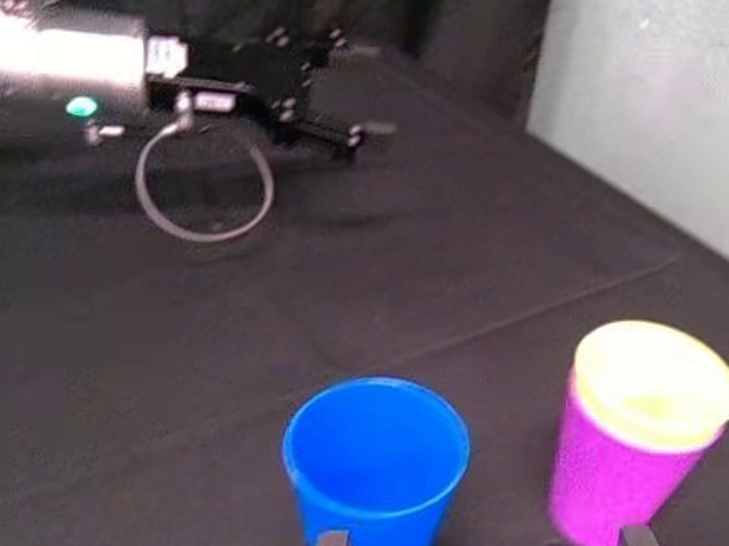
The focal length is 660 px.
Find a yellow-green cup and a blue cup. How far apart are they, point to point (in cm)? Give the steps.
Yellow-green cup: at (654, 388), depth: about 25.7 cm
Blue cup: at (380, 481), depth: about 28.3 cm
Offset across the image: about 11.8 cm
Depth offset = 28.3 - 25.7 = 2.6 cm
Straight-line distance = sqrt(offset across the image^2 + depth offset^2) = sqrt(11.8^2 + 2.6^2) = 12.1 cm
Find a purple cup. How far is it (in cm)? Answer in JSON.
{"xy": [611, 485], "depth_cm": 26.4}
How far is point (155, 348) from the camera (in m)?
0.368
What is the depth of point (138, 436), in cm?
31.9
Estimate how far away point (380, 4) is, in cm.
84.1
